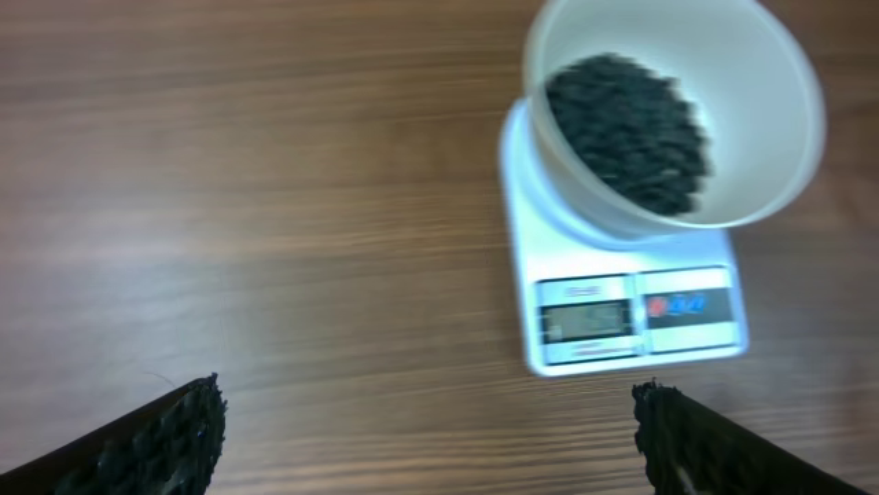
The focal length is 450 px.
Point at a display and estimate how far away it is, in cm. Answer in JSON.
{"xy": [578, 322], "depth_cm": 29.1}
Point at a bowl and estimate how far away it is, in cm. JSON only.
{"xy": [716, 43], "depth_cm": 28.8}
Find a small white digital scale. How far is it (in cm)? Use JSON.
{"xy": [629, 303], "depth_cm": 29.6}
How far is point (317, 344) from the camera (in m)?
0.291
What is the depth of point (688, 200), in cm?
28.8
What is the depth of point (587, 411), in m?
0.296
